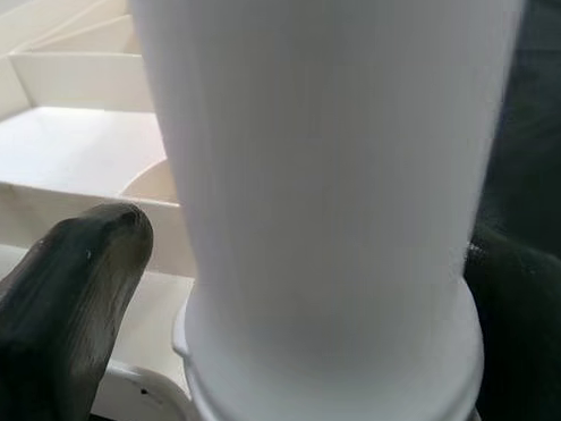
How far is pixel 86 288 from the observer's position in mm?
63

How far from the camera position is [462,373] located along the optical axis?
6.4cm

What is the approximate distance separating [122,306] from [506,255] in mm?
64

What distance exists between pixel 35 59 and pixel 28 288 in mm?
273

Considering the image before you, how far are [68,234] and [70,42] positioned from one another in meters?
0.278

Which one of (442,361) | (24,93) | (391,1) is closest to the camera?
(391,1)

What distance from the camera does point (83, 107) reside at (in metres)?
0.300

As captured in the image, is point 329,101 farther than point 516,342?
No

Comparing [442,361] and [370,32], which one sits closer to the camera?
[370,32]

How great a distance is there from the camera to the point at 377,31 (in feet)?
0.139

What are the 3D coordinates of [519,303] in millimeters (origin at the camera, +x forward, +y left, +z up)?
(66, -33, -13)

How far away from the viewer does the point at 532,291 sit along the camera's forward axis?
0.066m

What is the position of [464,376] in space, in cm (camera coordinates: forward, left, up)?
(6.4, -2.5, -2.2)

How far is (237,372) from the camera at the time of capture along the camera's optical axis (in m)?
0.062

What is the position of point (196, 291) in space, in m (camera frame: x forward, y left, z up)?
(0.069, 0.013, -0.012)

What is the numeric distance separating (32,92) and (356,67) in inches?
12.54

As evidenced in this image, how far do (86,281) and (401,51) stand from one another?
0.051 m

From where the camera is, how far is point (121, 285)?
79 mm

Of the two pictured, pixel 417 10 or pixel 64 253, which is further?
pixel 64 253

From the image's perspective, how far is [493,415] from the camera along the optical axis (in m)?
0.068

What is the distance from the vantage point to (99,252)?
69mm

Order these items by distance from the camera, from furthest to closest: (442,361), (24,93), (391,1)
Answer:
(24,93) > (442,361) > (391,1)

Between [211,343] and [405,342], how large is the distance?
26 mm
